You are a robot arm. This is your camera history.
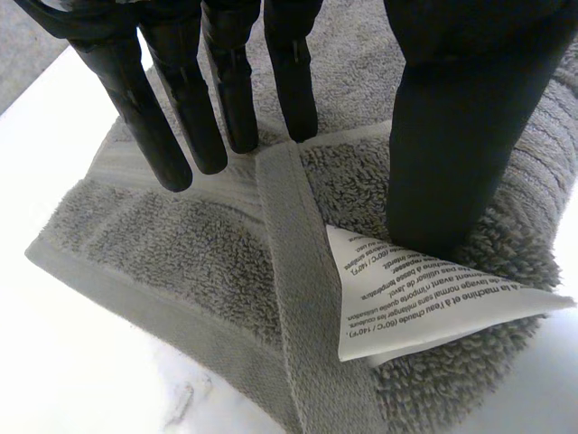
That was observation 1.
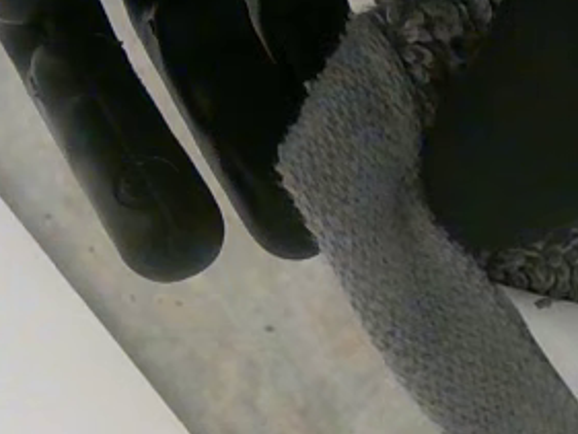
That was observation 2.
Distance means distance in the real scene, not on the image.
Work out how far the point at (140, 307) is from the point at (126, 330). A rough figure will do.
The distance separating the point at (140, 307) and the point at (126, 330) is roughly 26 millimetres.
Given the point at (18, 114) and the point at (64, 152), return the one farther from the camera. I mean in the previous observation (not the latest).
In terms of distance to the camera, between the point at (18, 114) and the point at (64, 152) the larger belongs to the point at (18, 114).
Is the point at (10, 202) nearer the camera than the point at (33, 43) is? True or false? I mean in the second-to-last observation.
True
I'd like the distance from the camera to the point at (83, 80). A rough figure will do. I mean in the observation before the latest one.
The camera is separated from the point at (83, 80) by 435 millimetres.
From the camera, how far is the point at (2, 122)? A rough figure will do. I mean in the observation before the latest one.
The distance between the lens and the point at (2, 122) is 490 millimetres.
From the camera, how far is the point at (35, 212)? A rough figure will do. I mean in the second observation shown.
The distance between the lens and the point at (35, 212) is 813 millimetres.
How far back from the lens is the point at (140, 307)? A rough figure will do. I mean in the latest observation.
The point at (140, 307) appears at a camera distance of 785 millimetres.
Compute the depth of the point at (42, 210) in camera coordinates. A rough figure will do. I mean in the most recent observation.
From where the picture was taken, the point at (42, 210) is about 812 millimetres away.
